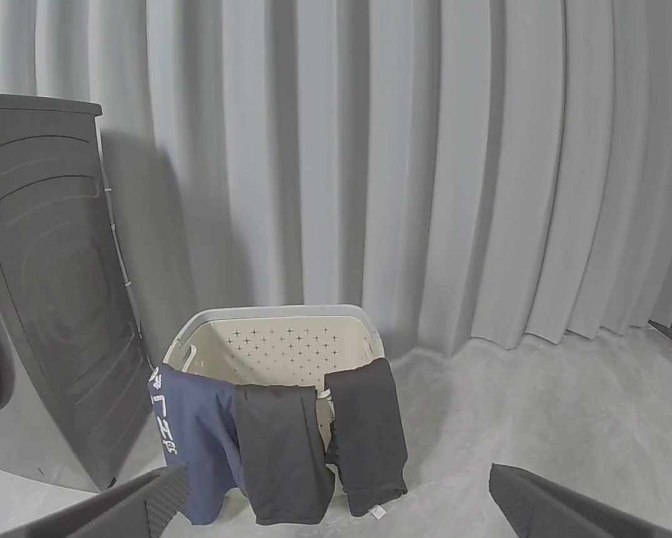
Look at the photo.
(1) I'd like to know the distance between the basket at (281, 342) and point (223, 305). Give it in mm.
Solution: 358 millimeters
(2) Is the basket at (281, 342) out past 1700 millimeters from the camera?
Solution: Nope
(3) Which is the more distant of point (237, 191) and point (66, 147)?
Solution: Point (237, 191)
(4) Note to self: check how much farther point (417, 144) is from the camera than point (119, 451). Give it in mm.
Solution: 229 millimeters
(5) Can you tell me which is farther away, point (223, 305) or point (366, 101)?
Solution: Point (223, 305)
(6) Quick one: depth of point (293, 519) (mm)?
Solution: 458 millimeters
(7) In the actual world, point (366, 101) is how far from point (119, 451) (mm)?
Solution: 1116 millimeters
